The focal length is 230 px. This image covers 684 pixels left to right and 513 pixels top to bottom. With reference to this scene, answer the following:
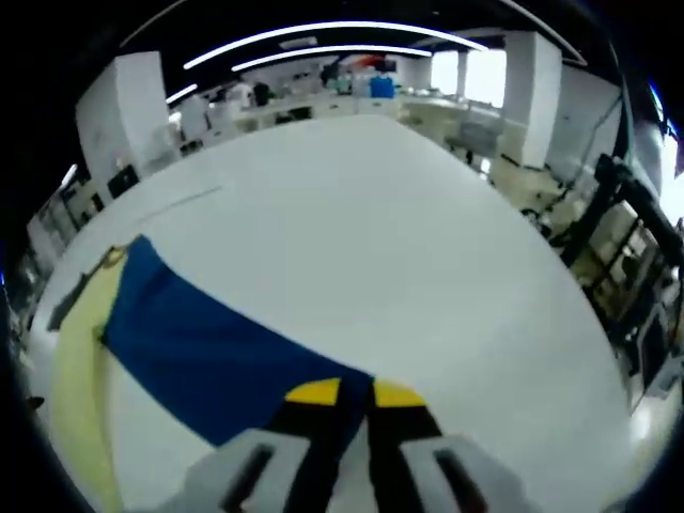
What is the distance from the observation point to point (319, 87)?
399.3 centimetres

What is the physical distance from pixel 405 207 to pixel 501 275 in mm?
130

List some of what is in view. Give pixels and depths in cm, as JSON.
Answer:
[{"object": "blue sleeve", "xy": [203, 353], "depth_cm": 13.5}]

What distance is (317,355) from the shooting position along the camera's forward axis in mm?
136

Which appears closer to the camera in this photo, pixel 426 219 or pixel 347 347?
pixel 347 347

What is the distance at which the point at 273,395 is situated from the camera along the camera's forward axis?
117 mm

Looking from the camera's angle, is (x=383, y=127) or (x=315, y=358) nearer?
(x=315, y=358)

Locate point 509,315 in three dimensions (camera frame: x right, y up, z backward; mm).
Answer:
(124, -32, -143)

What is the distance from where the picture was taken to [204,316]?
0.518 feet

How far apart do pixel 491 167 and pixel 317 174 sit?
3117 mm

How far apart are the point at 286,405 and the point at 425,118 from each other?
3037 millimetres

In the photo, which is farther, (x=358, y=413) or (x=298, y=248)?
(x=298, y=248)

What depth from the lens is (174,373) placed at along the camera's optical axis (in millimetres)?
122

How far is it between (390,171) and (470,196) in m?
0.13

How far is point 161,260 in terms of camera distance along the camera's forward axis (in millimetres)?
216

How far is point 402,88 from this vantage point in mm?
3736

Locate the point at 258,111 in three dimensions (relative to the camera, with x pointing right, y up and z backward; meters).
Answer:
(-1.073, 1.889, -1.895)

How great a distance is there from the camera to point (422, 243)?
0.661 feet
